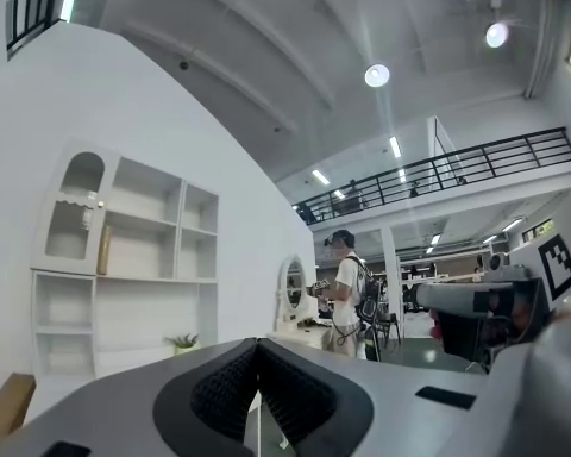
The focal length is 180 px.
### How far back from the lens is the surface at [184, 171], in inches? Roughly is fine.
51 inches.

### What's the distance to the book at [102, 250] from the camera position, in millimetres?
557 millimetres.

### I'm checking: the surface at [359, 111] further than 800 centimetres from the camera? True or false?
False.

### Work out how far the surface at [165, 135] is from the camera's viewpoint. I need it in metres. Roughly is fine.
1.23 metres.

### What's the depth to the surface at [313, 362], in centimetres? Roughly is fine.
7 centimetres.

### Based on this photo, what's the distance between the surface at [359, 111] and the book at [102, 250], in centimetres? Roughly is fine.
466 centimetres.

